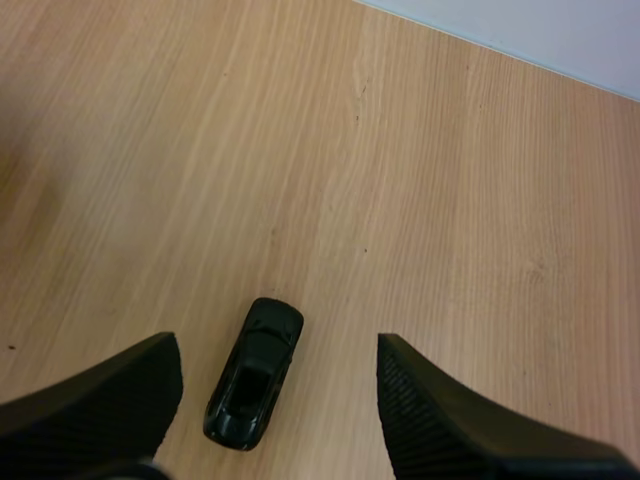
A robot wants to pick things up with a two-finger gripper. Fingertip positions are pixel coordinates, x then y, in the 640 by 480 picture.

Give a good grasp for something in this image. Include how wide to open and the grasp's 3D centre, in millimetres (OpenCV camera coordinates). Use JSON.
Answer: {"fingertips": [[206, 349], [303, 388]], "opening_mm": 50, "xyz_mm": [-32, 60, 186]}

